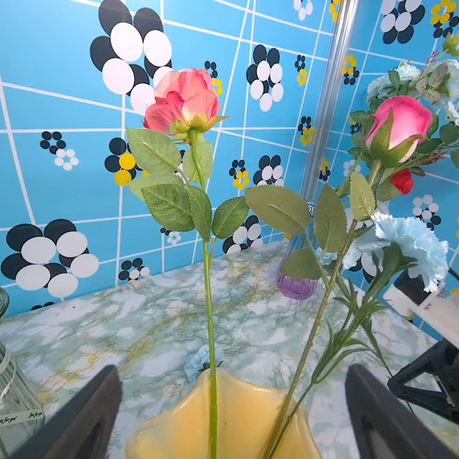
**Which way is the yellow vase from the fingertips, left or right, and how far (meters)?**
0.04 meters left

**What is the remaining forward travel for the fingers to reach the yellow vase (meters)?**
0.05 meters

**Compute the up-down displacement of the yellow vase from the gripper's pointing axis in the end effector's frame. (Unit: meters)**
0.15 meters down

